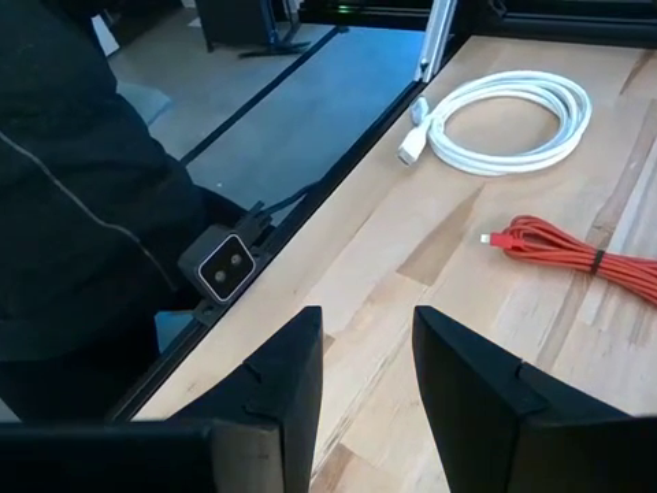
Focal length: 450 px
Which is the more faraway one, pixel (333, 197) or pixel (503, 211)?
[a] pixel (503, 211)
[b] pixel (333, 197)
b
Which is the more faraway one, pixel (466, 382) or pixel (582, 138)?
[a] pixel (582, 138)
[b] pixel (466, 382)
a
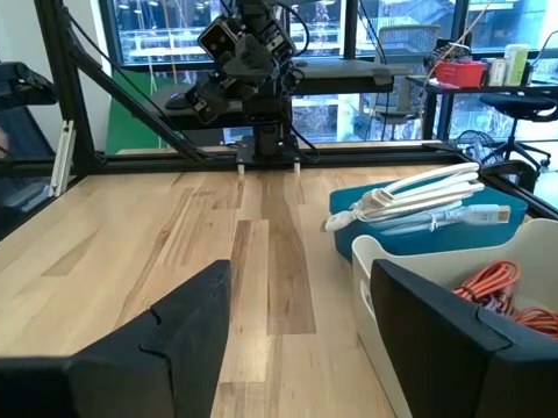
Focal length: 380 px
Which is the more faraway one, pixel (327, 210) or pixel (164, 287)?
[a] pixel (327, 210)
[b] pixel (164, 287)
a
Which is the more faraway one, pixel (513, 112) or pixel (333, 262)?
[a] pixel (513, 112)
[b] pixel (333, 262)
a
